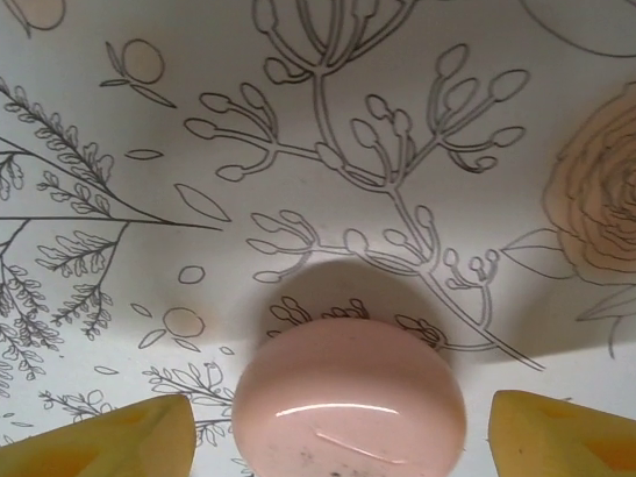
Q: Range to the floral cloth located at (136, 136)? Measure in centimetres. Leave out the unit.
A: 8.0
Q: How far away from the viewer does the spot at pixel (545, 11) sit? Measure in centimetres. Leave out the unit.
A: 6.4
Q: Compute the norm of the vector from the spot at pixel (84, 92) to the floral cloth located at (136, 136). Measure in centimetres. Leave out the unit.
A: 1.0
